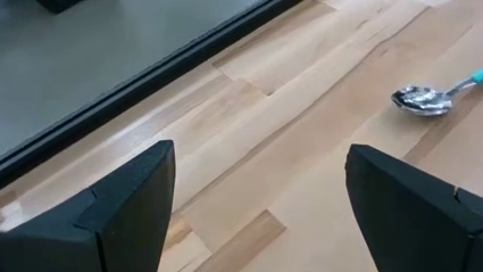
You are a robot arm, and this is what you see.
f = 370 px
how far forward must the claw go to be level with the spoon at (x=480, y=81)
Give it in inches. 8.5 in
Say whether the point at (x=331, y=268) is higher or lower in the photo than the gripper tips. lower
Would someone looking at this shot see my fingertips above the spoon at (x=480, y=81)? no
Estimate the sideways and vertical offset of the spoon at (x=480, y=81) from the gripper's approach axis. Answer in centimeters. 21.7 cm to the right / 4.8 cm down
